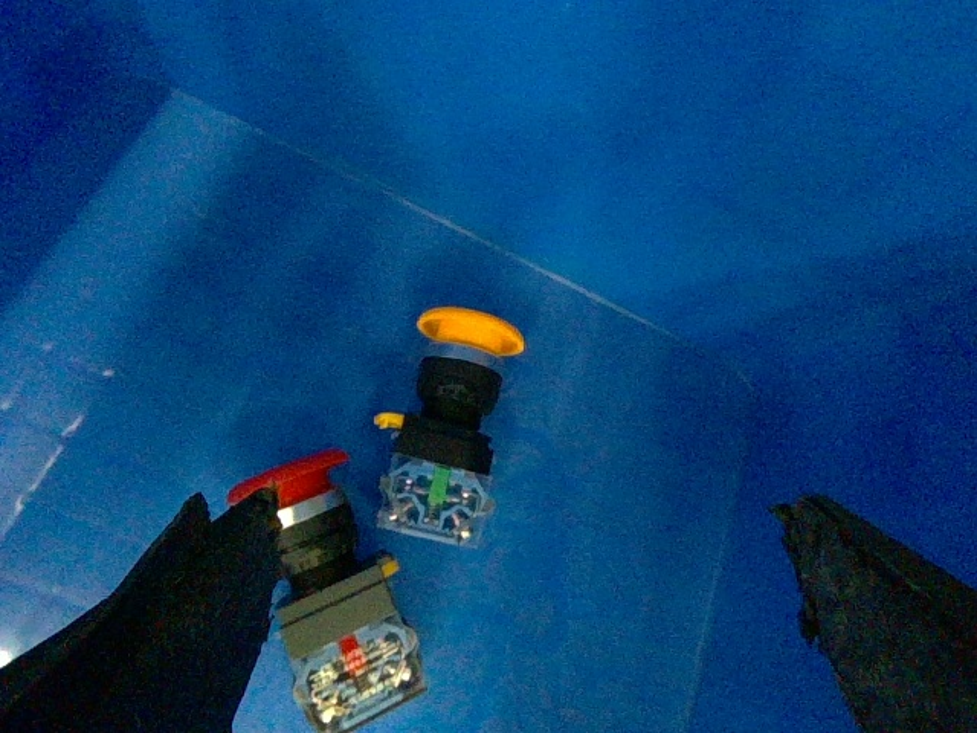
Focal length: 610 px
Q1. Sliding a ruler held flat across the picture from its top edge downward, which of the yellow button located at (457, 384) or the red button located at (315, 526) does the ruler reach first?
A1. the yellow button

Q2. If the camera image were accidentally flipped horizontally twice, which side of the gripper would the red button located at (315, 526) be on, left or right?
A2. left

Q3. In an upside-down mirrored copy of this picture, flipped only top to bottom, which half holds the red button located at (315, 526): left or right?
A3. left

